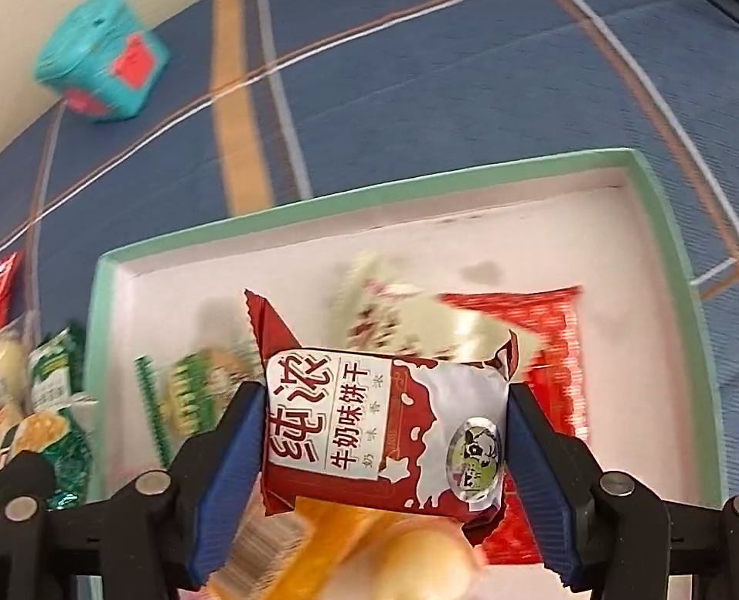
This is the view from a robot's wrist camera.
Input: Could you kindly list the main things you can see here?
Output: Gripper, wrapped snacks, green-rimmed box, turquoise container, striped blue cloth
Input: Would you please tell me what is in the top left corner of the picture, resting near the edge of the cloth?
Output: It is a small turquoise container with reddish patches on its sides.
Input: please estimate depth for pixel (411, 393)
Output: 0.113 m
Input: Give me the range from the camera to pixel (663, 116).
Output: 0.202 m
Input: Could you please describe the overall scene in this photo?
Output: A gripper with blue pads is holding a small wrapped snack above a shallow box with a green rim. Several other wrapped items lie inside the box, and more are on the left outside it. Everything rests on a dark blue cloth with orange, brown and white stripes.
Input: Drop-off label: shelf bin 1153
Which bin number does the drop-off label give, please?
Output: Bin 1153
